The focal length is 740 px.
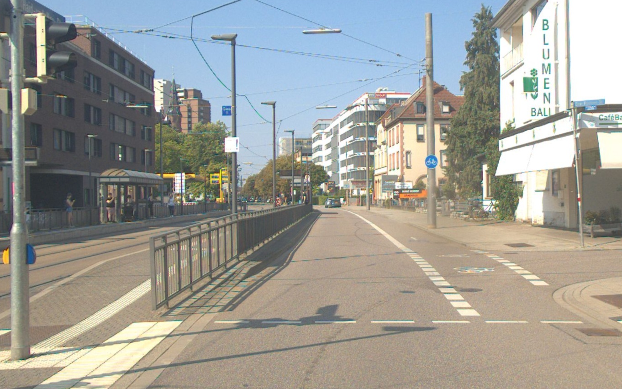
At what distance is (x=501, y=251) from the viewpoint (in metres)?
19.1

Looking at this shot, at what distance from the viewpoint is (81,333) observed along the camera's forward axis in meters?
8.68

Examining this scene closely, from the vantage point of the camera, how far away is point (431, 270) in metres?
14.4

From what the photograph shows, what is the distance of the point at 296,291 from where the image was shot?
1167 cm

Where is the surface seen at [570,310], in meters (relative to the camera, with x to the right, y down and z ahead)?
(3.53, 1.50, 9.85)

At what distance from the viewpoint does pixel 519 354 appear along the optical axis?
707 cm

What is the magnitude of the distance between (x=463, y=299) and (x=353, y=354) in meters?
4.19

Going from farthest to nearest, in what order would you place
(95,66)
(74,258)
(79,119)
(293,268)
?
(95,66) → (79,119) → (74,258) → (293,268)

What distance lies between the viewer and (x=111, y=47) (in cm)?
7797

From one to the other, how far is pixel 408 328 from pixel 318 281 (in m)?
4.74

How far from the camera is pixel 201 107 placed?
196 ft

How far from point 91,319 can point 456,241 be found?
16342mm

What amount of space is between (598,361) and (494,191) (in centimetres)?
3161

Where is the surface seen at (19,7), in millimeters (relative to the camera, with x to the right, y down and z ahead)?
(-2740, -1679, 7156)

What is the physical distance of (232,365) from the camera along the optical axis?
6.82 metres

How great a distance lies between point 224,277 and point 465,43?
162ft

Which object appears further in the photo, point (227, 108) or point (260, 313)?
point (227, 108)

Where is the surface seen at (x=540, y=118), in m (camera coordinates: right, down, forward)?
(9.00, -2.86, 28.43)

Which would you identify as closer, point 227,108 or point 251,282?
point 251,282

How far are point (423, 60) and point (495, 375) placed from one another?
2807 cm

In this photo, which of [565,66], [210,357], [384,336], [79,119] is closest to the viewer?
[210,357]

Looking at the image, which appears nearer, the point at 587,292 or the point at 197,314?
the point at 197,314

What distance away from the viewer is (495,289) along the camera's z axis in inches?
466
